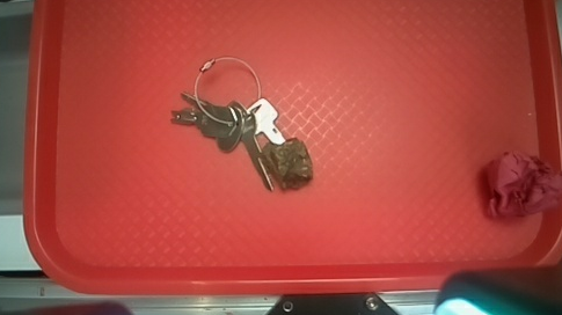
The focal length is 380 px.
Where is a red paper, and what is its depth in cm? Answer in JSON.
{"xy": [526, 187], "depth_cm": 25.4}
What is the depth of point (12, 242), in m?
0.293
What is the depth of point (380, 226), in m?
0.280
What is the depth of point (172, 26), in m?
0.287
